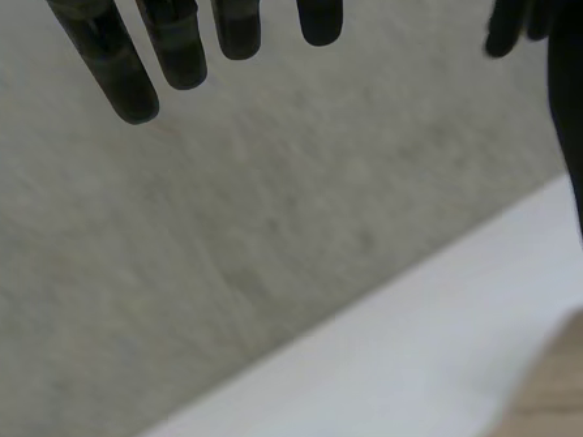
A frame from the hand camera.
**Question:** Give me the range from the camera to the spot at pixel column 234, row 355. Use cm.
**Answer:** 66.4 centimetres

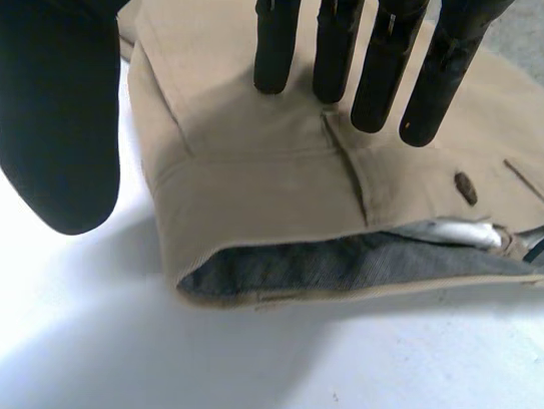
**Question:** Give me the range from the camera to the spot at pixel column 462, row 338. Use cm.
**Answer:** 28.5 centimetres

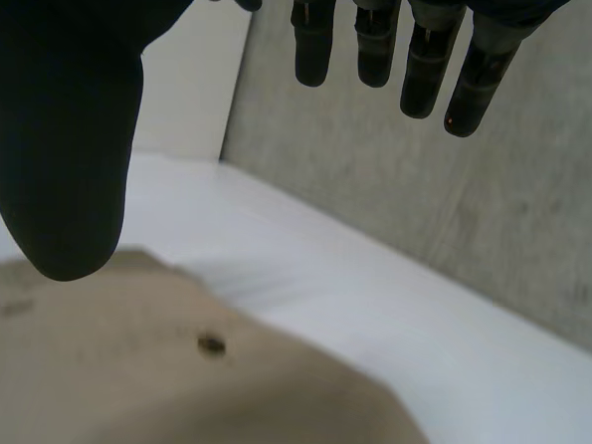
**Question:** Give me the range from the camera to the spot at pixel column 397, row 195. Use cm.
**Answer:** 68.5 centimetres

